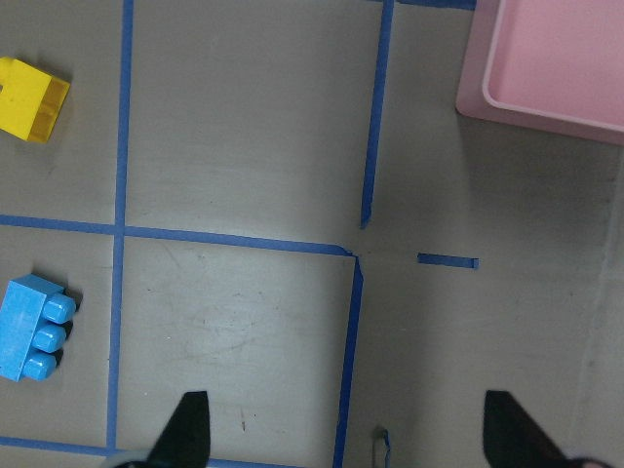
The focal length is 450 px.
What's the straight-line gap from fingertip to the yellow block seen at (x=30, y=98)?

around 405 mm

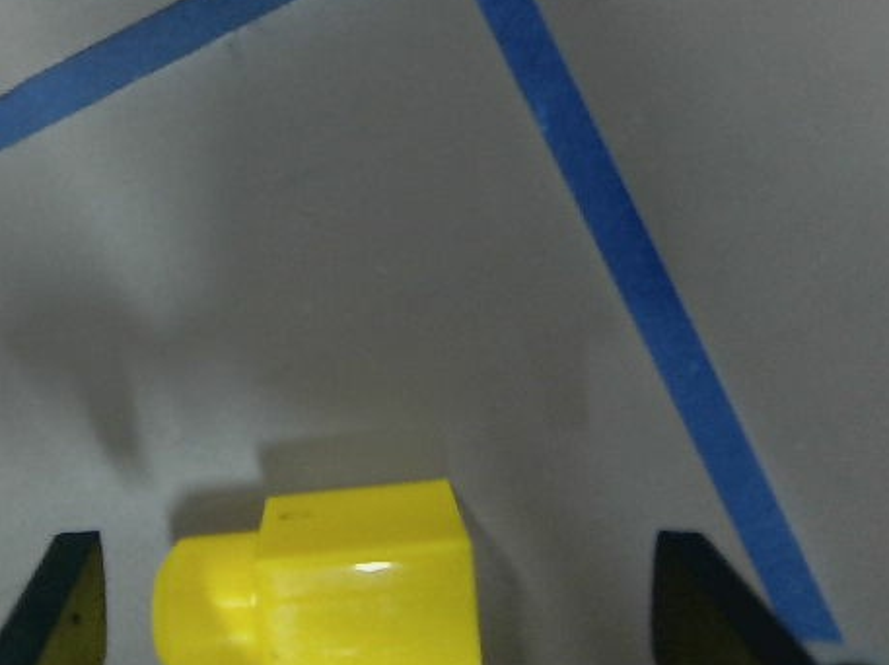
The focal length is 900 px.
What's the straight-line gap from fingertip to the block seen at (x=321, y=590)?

around 13 mm

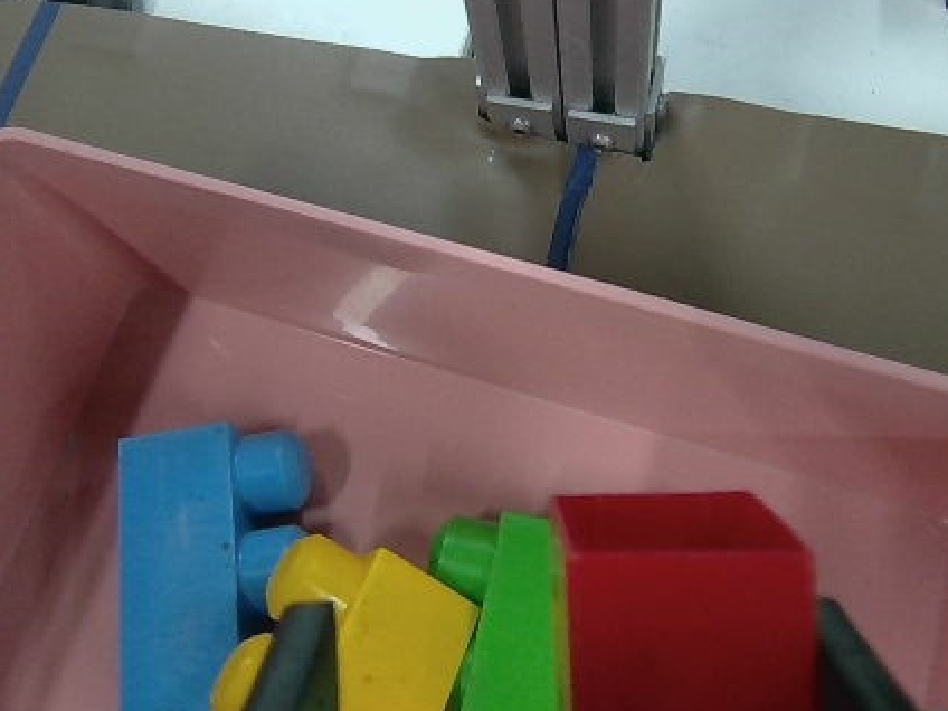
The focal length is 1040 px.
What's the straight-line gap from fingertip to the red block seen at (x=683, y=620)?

around 26 mm

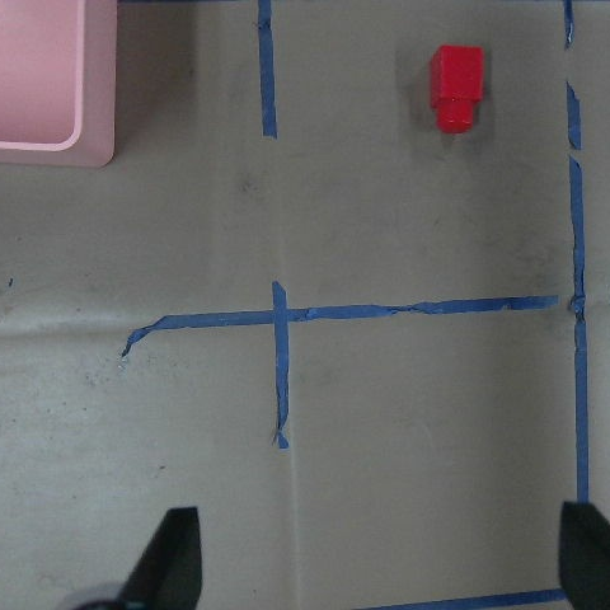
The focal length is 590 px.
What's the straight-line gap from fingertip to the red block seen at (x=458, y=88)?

around 346 mm

